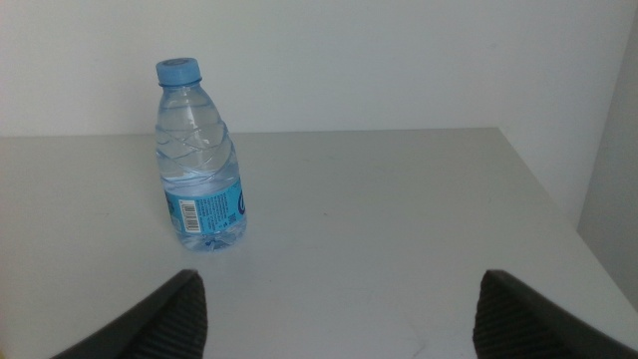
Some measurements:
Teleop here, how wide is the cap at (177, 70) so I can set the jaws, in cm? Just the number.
3.0

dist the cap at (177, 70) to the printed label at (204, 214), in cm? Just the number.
12.2

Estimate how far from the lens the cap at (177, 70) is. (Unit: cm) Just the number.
33.4

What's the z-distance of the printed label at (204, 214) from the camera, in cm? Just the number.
38.5

